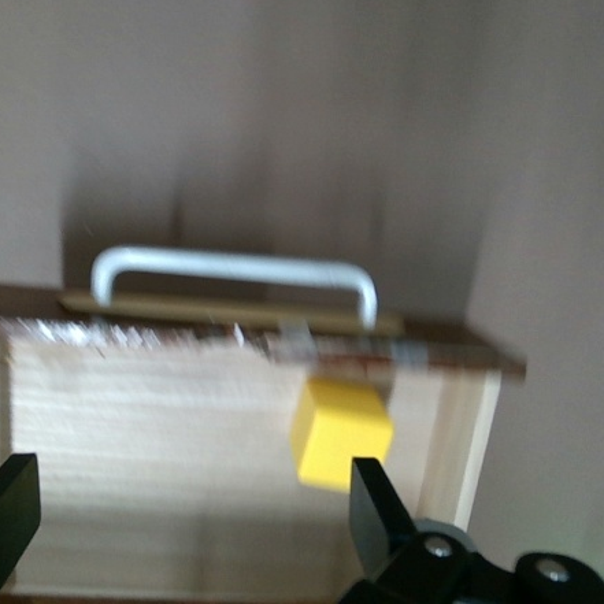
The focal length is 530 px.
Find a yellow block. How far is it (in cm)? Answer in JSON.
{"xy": [343, 422], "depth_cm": 33.4}
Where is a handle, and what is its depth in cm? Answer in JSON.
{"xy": [117, 260], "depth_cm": 30.7}
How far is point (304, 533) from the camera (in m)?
0.41
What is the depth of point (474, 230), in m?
0.45
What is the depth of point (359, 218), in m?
0.45
